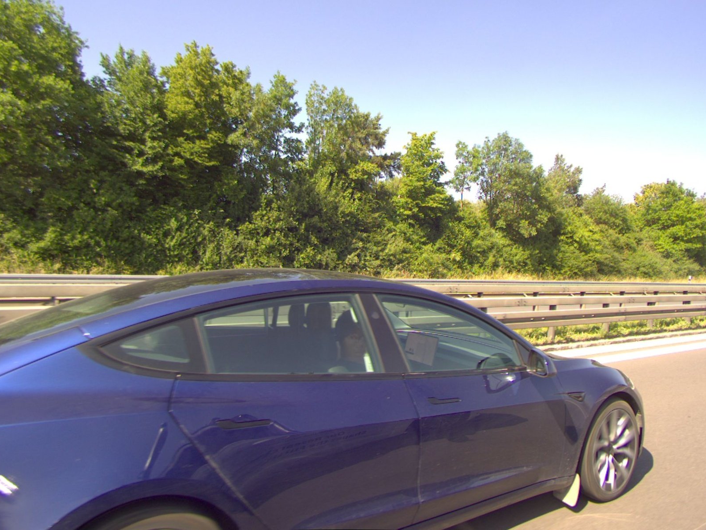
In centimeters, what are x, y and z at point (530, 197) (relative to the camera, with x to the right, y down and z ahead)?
(1515, -550, 3738)

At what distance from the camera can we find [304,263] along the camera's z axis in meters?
26.1

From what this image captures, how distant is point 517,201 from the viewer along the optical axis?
37.8 m

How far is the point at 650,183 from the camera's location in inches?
2320

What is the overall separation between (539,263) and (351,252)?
20.3 m

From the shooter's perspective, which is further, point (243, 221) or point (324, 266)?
point (324, 266)

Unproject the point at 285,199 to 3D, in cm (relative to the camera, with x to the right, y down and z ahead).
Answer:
(-392, -363, 2512)

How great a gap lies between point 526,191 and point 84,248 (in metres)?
30.6

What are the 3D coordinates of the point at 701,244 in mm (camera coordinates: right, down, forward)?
(45646, -2540, 57577)

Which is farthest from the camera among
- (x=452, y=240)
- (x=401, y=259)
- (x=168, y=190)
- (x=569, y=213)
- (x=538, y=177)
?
(x=569, y=213)

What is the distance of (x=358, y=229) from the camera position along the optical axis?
2857 centimetres

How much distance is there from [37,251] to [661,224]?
222ft

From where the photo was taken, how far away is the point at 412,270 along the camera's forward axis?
29882 millimetres

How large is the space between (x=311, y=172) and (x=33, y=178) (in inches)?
569

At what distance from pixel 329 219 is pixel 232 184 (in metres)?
6.45

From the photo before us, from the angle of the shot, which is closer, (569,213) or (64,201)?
(64,201)

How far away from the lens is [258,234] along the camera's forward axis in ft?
81.7

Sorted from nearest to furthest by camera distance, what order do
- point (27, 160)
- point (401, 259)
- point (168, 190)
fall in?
point (27, 160), point (168, 190), point (401, 259)

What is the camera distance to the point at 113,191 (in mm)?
21193

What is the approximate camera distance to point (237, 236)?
79.9 ft

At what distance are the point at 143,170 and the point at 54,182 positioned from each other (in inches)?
155

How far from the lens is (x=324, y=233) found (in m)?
28.2

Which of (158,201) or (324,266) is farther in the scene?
(324,266)
